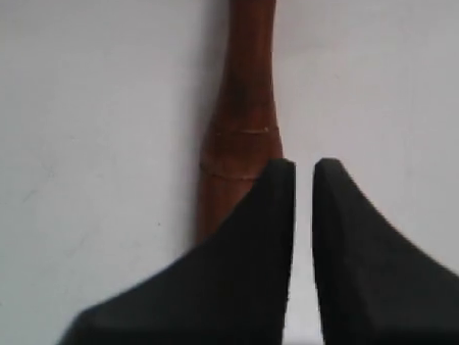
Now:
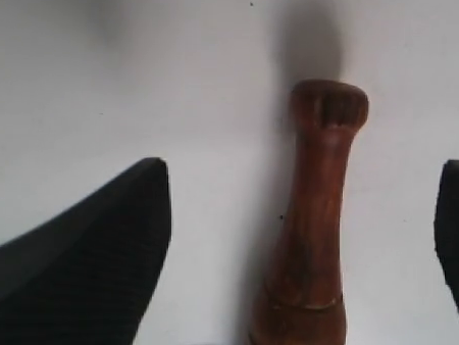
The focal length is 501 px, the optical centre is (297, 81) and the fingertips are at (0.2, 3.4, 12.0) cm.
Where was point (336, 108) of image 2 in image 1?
out of view
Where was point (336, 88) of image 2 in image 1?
out of view
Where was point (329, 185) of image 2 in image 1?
[259, 25]
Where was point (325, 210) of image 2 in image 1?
[256, 48]
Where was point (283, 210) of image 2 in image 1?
[221, 62]
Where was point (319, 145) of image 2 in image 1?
out of view
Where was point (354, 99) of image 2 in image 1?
out of view
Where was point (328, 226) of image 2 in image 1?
[260, 62]
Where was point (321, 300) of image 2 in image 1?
[256, 126]
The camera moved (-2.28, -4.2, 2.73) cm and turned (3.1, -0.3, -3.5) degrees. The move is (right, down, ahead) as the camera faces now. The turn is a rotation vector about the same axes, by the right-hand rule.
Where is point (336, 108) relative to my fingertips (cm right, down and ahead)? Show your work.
Match in image 1: out of view, so can't triangulate
Depth by eye ≈ 15.2 cm
Right of the camera = (x - centre x) × depth / focal length = (336 - 297) × 15.2 / 501 = 1.2 cm
Down from the camera = (y - centre y) × depth / focal length = (108 - 81) × 15.2 / 501 = 0.8 cm
From the fingertips = (right, down, depth) - fingertips = (1.2, 0.8, 15.2) - (0.2, 3.4, 12.0) = (1.0, -2.6, 3.2) cm
Between the fingers? no
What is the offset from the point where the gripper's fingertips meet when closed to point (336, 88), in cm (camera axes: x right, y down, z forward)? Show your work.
Match in image 1: out of view, so can't triangulate
Depth by eye ≈ 15.6 cm
Right of the camera = (x - centre x) × depth / focal length = (336 - 297) × 15.6 / 501 = 1.2 cm
Down from the camera = (y - centre y) × depth / focal length = (88 - 81) × 15.6 / 501 = 0.2 cm
From the fingertips = (right, down, depth) - fingertips = (1.2, 0.2, 15.6) - (0.2, 3.4, 12.0) = (1.0, -3.2, 3.6) cm
Between the fingers? no
